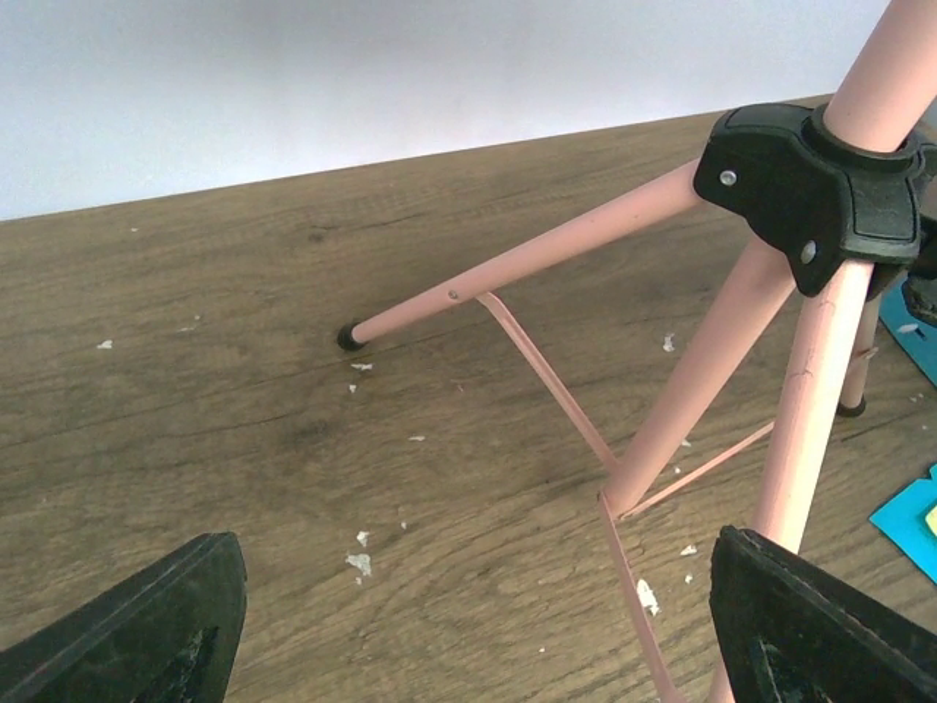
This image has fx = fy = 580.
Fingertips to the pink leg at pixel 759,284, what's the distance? I estimate 14 centimeters.
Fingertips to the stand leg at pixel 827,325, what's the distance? I estimate 11 centimeters.
